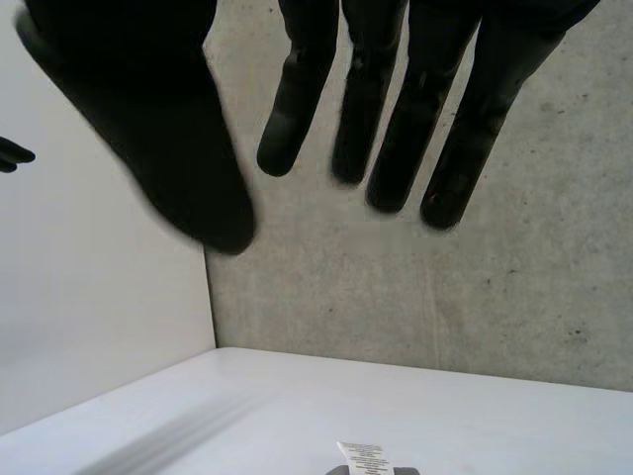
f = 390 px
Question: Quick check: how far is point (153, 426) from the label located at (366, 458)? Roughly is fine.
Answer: Roughly 15 inches.

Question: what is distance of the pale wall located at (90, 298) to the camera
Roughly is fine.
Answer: Roughly 29 inches.

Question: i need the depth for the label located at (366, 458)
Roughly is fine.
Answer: Roughly 13 inches.

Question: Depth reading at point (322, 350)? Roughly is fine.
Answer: Roughly 32 inches.

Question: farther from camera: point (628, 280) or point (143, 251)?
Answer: Point (143, 251).

